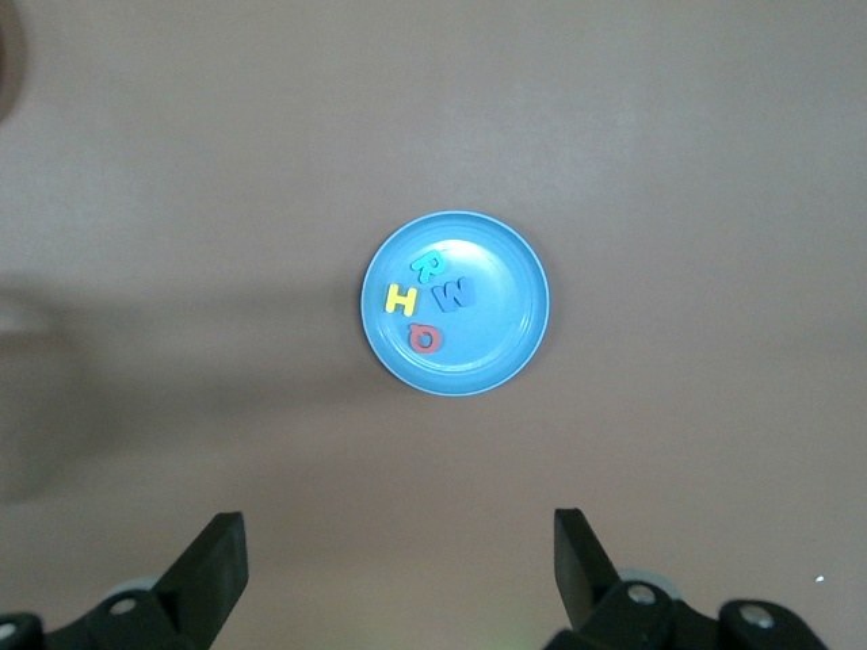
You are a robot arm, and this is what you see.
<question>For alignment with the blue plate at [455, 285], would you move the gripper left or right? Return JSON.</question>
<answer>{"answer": "right"}</answer>
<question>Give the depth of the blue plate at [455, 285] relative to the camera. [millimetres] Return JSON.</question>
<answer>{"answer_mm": 560}</answer>
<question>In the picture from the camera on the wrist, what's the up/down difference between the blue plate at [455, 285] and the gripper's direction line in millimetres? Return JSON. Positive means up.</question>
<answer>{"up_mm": 58}</answer>
